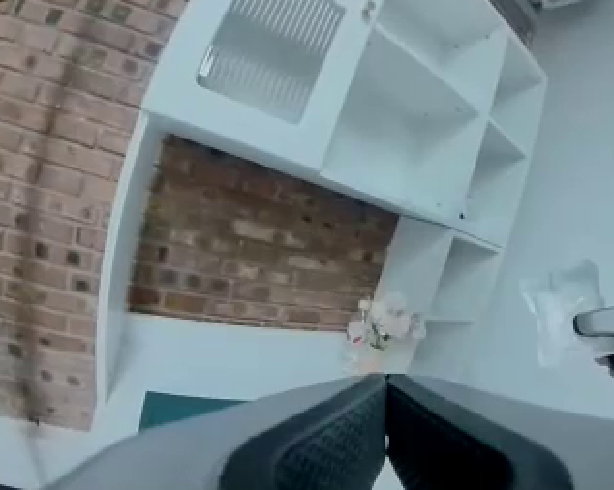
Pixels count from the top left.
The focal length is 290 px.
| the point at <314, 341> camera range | 87.5 cm |
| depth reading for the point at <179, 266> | 77.8 cm |
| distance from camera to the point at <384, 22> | 71.6 cm |
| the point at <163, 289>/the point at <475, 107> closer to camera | The point at <475, 107> |
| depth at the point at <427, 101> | 70.0 cm |
